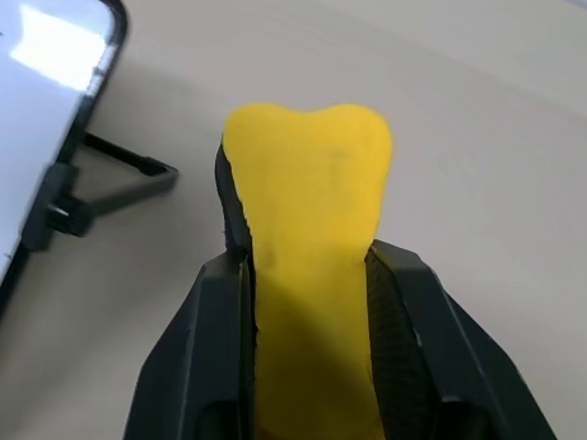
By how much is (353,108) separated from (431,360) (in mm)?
57

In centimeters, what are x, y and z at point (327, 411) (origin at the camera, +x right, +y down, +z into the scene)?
(0.6, 3.5, 9.2)

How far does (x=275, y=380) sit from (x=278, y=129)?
0.05 metres

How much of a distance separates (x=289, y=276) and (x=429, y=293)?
0.03 meters

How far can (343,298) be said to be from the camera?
9.5 centimetres

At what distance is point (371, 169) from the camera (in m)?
0.10

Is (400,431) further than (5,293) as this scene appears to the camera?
No

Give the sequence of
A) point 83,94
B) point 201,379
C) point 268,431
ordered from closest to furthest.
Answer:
1. point 201,379
2. point 268,431
3. point 83,94

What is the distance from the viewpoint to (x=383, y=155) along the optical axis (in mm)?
107

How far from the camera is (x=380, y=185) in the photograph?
0.343 ft

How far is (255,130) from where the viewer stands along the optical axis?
103 millimetres

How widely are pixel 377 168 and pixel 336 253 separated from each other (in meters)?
0.02

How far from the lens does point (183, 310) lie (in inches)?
3.03

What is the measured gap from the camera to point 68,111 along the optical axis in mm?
192

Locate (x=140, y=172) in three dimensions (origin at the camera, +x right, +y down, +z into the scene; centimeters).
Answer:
(-8.5, -2.7, 27.3)

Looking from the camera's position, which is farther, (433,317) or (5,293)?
(5,293)

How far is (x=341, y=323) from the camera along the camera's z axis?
9.3 cm

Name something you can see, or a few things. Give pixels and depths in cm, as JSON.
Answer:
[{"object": "yellow eraser", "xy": [310, 256], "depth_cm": 9.6}]
